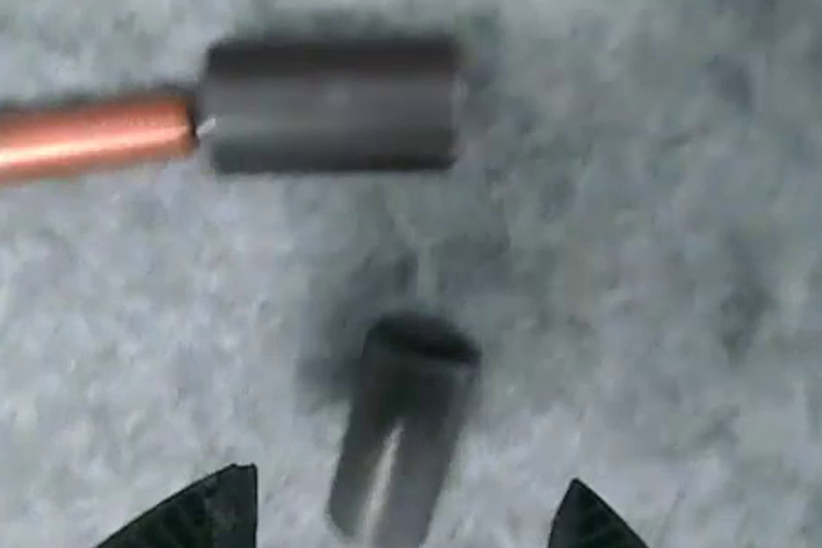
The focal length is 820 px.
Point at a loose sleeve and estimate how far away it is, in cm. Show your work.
Position in the image: (403, 430)
Endpoints: (348, 419), (457, 444)
Apparent span = √((457 − 348)² + (444 − 419)²) = 112 px
True span ≈ 1.8 cm
Distance = focal length × true span ÷ apparent span = 820 × 1.8 ÷ 112 = 13.2 cm
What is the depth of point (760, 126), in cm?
12.4
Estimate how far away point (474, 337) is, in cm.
13.7
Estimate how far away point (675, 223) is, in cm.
12.9
